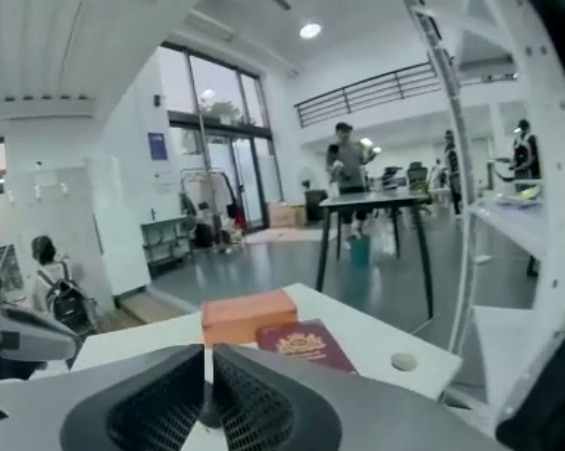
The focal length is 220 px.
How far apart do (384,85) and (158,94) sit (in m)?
5.356

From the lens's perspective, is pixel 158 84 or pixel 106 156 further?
pixel 158 84

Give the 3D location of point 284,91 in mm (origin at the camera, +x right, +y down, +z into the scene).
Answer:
(243, -3940, 6232)

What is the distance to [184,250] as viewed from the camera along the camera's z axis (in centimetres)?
312.4

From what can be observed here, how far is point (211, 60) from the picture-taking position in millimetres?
4469

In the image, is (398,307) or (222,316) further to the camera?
(398,307)

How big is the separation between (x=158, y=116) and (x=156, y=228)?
1.871 meters

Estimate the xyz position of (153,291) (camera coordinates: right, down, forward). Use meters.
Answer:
(-1.477, 0.798, 2.251)

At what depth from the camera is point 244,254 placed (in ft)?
11.144

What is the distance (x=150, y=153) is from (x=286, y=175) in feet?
12.840

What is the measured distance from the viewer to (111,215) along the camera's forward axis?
6.743 feet

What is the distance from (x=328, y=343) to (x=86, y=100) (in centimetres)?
359.0

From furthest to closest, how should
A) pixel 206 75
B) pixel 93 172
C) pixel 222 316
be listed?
pixel 206 75 → pixel 93 172 → pixel 222 316

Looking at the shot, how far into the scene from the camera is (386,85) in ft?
17.305

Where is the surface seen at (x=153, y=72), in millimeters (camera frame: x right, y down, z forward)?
(-1996, -2686, 2939)

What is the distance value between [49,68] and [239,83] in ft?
15.433

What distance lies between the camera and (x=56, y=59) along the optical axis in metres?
1.154

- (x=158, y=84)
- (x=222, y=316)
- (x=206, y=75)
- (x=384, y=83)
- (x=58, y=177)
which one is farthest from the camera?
(x=384, y=83)

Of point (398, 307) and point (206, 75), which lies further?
point (206, 75)

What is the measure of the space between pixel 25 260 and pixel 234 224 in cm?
326.6

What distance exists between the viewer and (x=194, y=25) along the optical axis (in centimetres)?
351.1

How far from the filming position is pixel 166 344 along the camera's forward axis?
1.656 feet

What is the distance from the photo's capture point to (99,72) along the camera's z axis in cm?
164.7
